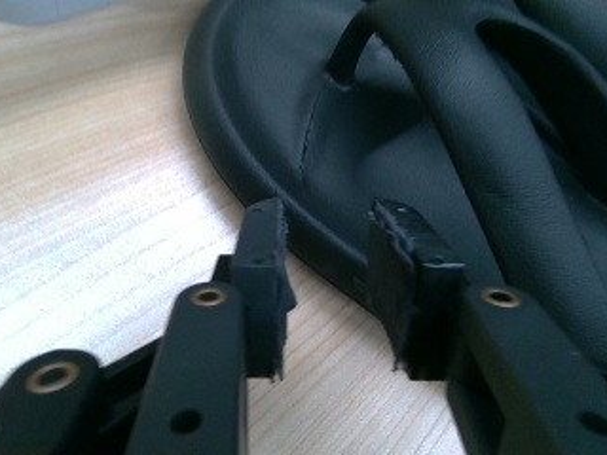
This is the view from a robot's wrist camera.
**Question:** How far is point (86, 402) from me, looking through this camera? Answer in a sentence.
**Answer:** The range from the camera to point (86, 402) is 54 mm.

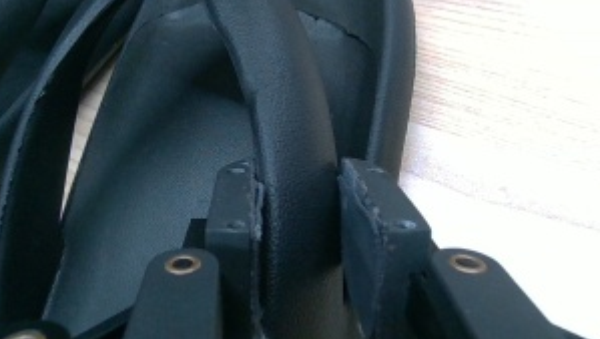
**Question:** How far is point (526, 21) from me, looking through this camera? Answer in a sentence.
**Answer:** The range from the camera to point (526, 21) is 166 mm.

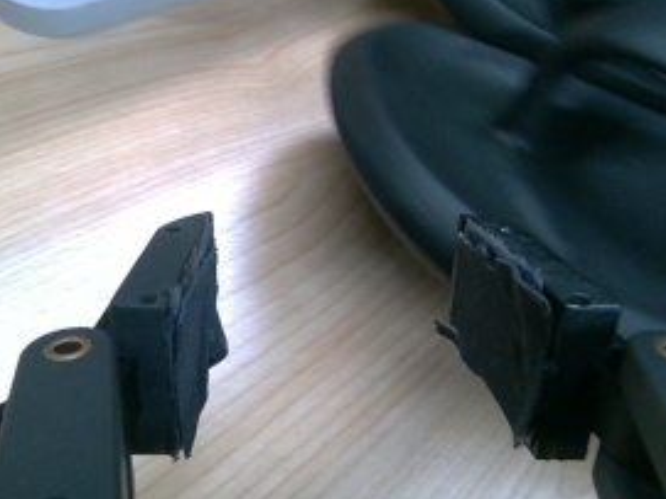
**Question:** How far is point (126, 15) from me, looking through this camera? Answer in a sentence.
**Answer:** The range from the camera to point (126, 15) is 181 mm.

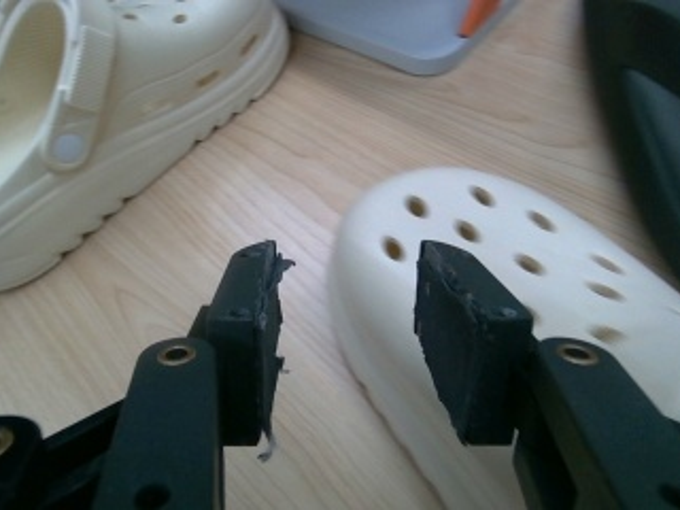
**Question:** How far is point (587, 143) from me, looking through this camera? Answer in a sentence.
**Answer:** The range from the camera to point (587, 143) is 254 mm.

